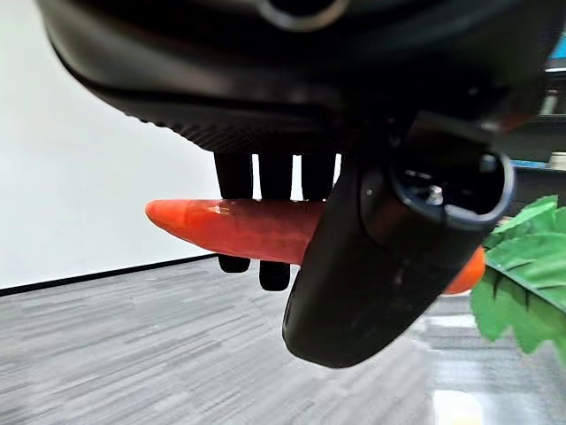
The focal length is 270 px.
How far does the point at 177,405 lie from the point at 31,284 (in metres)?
1.151

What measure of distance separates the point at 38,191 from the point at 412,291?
5.956ft

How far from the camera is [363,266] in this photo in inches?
2.51

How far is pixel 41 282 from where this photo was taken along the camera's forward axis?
140.6 centimetres

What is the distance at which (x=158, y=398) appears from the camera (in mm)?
888

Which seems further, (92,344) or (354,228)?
(92,344)

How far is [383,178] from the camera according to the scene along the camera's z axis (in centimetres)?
5.6

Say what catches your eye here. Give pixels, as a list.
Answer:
- carrot (239, 226)

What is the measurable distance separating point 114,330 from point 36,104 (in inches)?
43.58

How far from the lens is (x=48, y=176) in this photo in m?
1.321

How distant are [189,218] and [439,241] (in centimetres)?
10.6

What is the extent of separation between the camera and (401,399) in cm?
98.8

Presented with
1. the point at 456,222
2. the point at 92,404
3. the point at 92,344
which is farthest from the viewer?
the point at 92,344

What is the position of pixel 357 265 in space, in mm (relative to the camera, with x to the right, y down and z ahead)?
(14, 10, 64)

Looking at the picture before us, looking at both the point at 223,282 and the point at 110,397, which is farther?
the point at 223,282

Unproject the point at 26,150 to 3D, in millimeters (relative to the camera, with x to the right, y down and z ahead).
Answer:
(-1280, -343, 1245)

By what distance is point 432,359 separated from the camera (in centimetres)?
122.5

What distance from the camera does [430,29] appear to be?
4.1 cm
